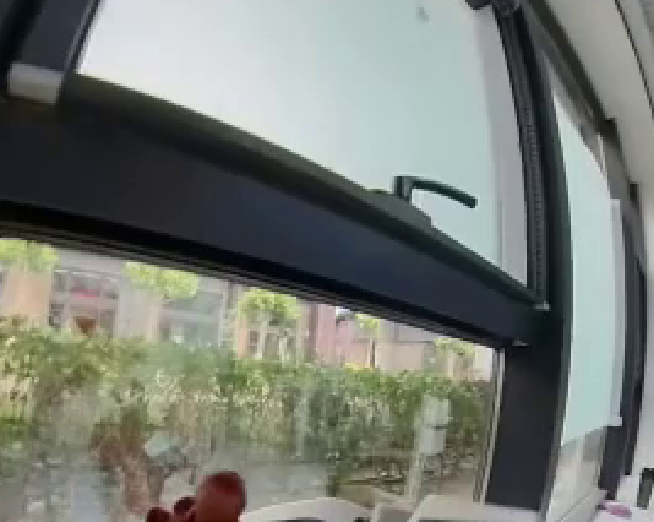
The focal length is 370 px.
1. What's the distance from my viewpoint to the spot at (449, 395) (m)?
0.621 m.
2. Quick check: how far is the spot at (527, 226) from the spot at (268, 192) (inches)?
24.9 in.
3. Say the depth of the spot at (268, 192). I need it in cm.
29.5 cm.
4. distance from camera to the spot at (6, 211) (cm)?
20.1 cm.
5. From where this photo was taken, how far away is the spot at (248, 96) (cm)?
38.1 cm.
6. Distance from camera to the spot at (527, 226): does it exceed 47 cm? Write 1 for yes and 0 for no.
1
